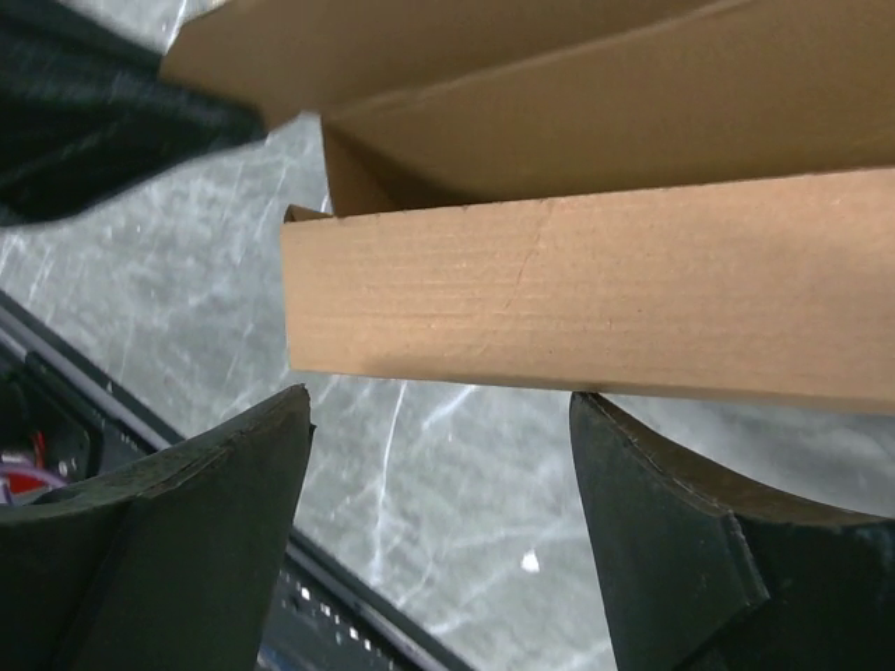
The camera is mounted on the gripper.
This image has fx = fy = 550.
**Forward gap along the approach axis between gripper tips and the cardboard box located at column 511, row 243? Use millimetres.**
22

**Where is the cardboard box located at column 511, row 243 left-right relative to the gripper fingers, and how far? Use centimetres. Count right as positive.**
1.8

